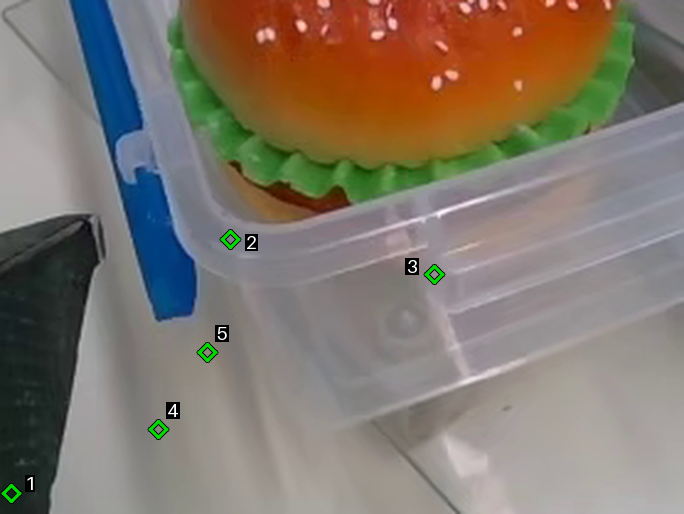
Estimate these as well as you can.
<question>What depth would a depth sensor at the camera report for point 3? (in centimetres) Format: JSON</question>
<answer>{"result_cm": 16.7}</answer>
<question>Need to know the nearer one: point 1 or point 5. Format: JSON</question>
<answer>{"result": "point 1"}</answer>
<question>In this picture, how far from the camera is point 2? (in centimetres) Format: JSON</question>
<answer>{"result_cm": 14.1}</answer>
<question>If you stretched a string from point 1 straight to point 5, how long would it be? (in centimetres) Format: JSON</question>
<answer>{"result_cm": 15.8}</answer>
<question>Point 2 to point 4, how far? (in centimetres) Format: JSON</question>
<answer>{"result_cm": 9.8}</answer>
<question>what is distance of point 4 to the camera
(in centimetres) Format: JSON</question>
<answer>{"result_cm": 22.7}</answer>
